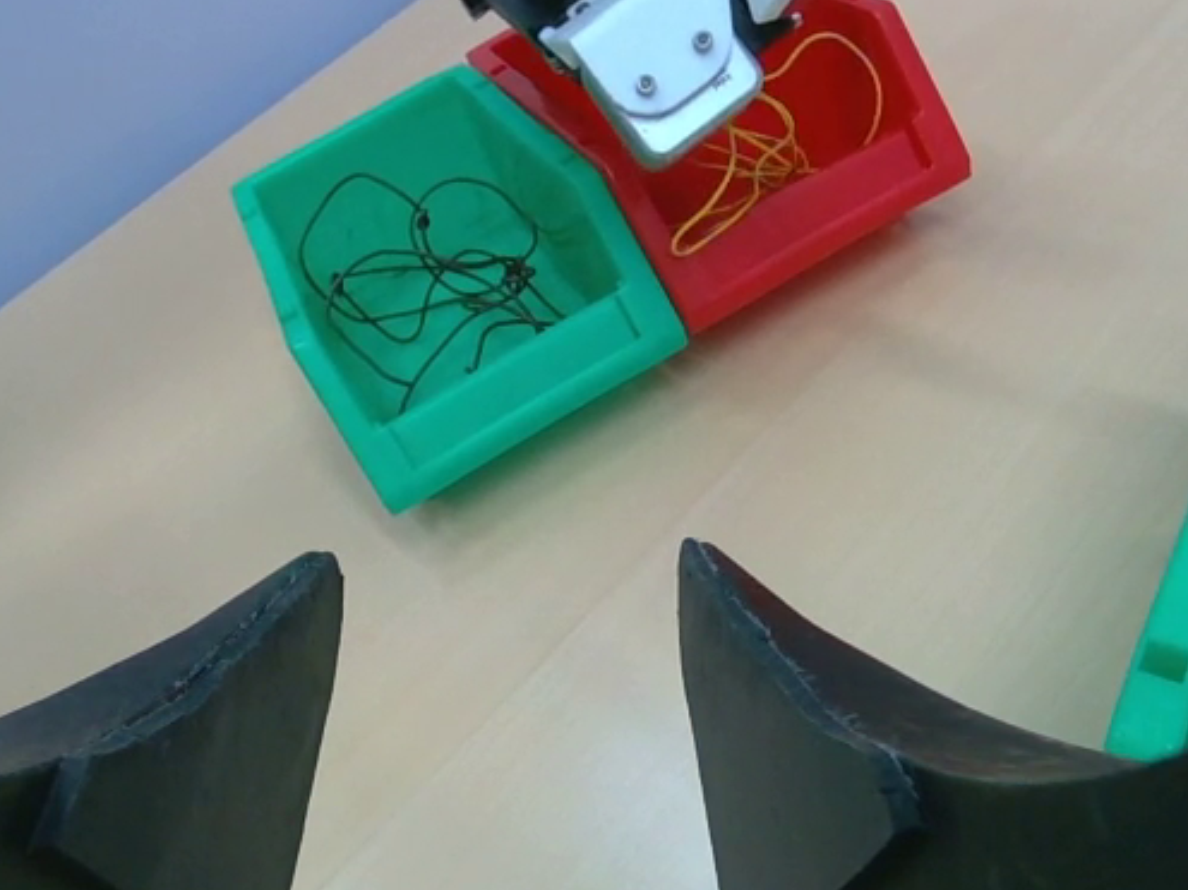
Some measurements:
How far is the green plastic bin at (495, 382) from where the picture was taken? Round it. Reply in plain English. Its depth is about 0.33 m.
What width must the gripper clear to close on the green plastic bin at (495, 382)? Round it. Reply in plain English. Around 0.12 m, I'd say.
